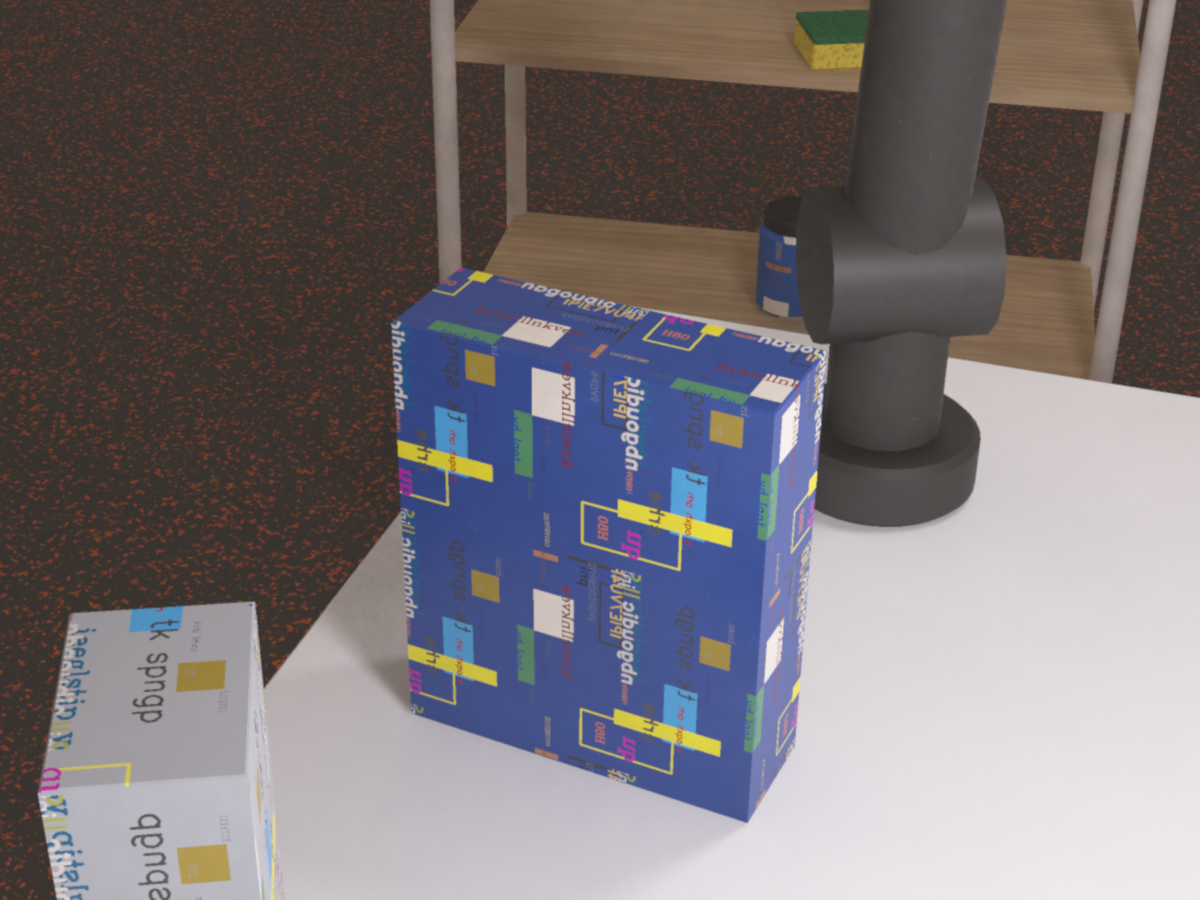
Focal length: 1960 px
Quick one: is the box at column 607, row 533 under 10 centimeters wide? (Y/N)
N

